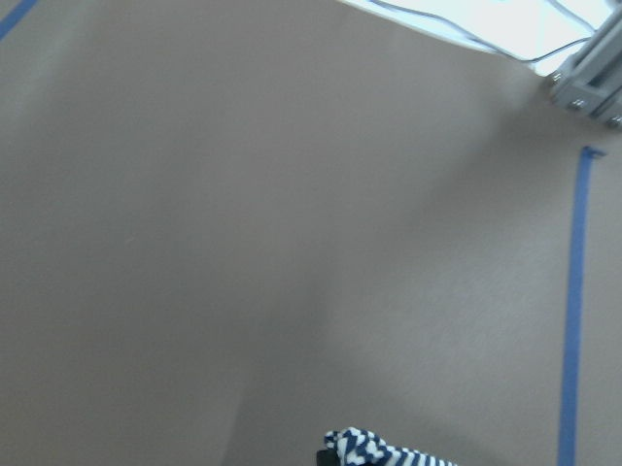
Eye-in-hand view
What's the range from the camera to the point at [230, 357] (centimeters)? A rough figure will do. It's 23 centimeters away.
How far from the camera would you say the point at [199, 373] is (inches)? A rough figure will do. That's 9 inches.
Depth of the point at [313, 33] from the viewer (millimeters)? Looks like 334 millimeters.
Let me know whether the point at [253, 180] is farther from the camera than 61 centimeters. No.
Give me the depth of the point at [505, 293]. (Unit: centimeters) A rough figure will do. Looks like 27 centimeters.
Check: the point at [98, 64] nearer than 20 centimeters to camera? No.
